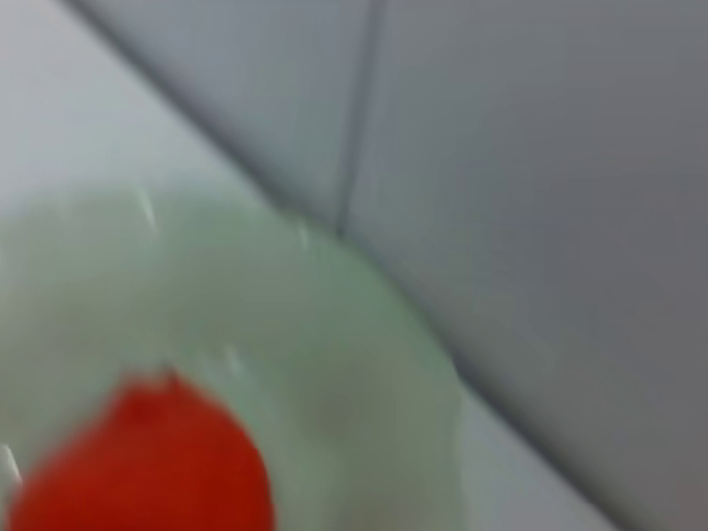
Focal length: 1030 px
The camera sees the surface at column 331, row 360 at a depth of 40.6 cm.
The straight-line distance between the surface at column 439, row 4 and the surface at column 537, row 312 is 12.6 cm.
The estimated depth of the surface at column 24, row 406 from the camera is 38.9 cm.
